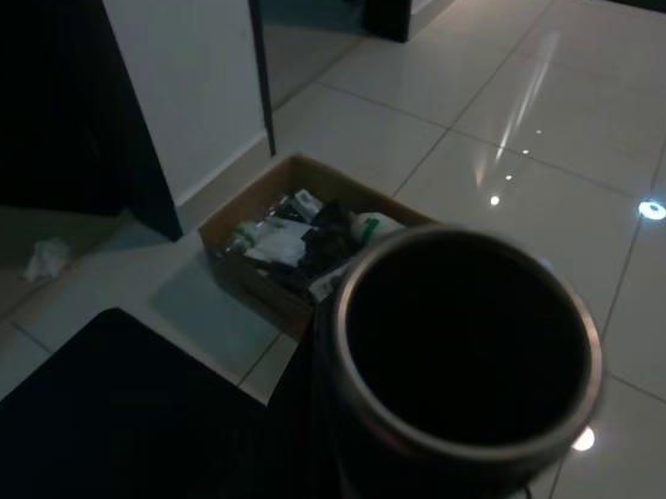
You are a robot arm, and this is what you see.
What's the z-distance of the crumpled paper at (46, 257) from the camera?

Maybe 86.3 cm.

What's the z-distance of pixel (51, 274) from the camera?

Maybe 85.2 cm.

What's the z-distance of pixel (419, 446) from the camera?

Maybe 5.6 cm.

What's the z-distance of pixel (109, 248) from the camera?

Maybe 89.2 cm.

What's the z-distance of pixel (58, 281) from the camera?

Maybe 84.5 cm.

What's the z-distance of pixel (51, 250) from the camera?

Maybe 87.5 cm.

